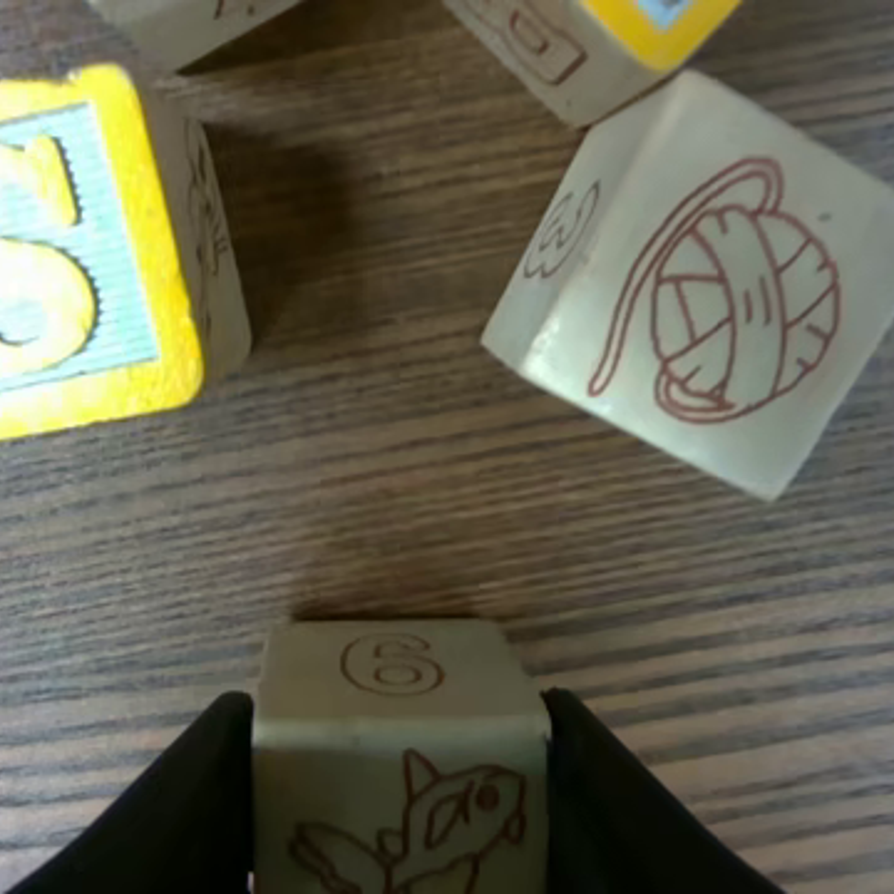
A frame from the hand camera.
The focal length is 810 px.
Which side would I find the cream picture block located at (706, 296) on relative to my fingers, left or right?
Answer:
right
